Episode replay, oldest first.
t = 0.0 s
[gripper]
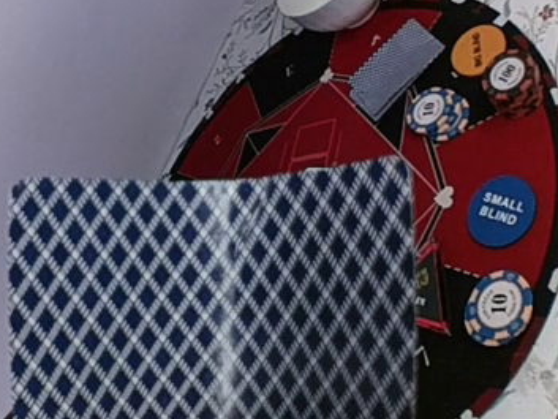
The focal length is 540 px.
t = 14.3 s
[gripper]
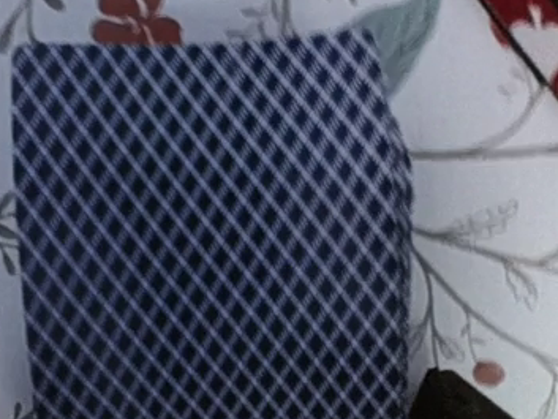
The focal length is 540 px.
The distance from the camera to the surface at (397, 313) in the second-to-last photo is 0.068 m.
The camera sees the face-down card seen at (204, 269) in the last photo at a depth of 0.083 m.
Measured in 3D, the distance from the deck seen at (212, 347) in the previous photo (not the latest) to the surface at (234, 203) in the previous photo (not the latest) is 0.020 m.
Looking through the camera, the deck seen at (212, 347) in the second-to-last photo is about 0.072 m away.
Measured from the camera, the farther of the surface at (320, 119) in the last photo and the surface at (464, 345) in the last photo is the surface at (464, 345) in the last photo.
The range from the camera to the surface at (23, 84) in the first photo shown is 0.549 m.
